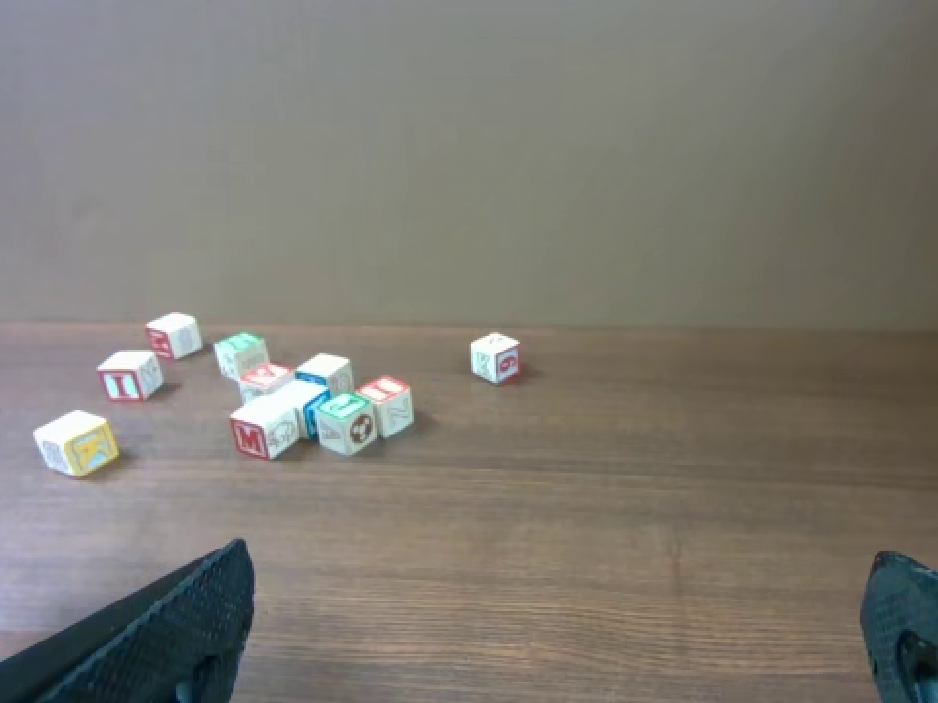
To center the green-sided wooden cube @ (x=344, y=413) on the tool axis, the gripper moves 5.8 in left and 5.8 in down.
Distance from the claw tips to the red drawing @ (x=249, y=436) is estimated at 15.5 in.
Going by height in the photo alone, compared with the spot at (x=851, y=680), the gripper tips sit higher.
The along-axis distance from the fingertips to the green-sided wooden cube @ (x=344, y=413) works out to 11.8 in.
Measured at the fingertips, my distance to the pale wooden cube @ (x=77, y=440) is 17.4 in.
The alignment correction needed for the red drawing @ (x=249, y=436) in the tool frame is 8.3 in left and 6.3 in down.
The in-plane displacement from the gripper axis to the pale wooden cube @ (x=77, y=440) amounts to 12.4 in left and 6.0 in down.
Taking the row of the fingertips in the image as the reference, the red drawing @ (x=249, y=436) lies above it.
